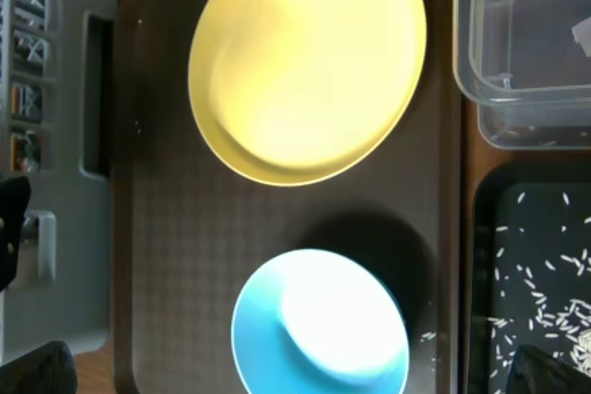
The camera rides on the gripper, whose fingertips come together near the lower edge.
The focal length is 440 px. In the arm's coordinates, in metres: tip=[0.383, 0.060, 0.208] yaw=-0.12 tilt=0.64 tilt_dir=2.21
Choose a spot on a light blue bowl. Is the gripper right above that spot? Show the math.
Light blue bowl: at (323, 386)
Spot straight below the gripper: (435, 281)
Gap right in the picture ≈ -0.077 m
Gap up in the picture ≈ -0.080 m
Picture right, in the arm's axes = (cos(yaw), sin(yaw)) = (cos(-0.12), sin(-0.12)) = (0.993, -0.120)
Picture up, in the arm's axes = (-sin(yaw), cos(yaw)) = (0.120, 0.993)
Move = gap right × picture right + gap up × picture up = -0.077 × (0.993, -0.120) + (-0.080) × (0.120, 0.993) = (-0.086, -0.070) m
Target = tip + move = (0.383, 0.060) + (-0.086, -0.070) = (0.297, -0.010) m
Length of the move = √((-0.086)² + (-0.070)²) = 0.111 m
Lined up (within 0.02 m)? 0.111 ≥ 0.02, so no
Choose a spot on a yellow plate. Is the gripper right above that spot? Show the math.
Yellow plate: at (309, 48)
Spot straight below the gripper: (435, 281)
Gap right in the picture ≈ -0.090 m
Gap up in the picture ≈ 0.168 m
Picture right, in the arm's axes = (cos(yaw), sin(yaw)) = (cos(-0.12), sin(-0.12)) = (0.993, -0.120)
Picture up, in the arm's axes = (-sin(yaw), cos(yaw)) = (0.120, 0.993)
Move = gap right × picture right + gap up × picture up = -0.090 × (0.993, -0.120) + 0.168 × (0.120, 0.993) = (-0.069, 0.178) m
Target = tip + move = (0.383, 0.060) + (-0.069, 0.178) = (0.314, 0.238) m
Length of the move = √((-0.069)² + 0.178²) = 0.191 m
Lined up (within 0.02 m)? 0.191 ≥ 0.02, so no
